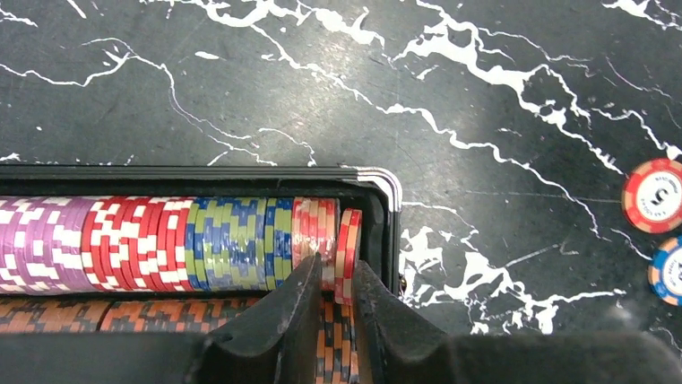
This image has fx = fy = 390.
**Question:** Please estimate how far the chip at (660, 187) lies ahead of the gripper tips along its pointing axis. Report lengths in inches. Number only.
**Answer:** 2.4

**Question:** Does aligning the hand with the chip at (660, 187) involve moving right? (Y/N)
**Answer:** Y

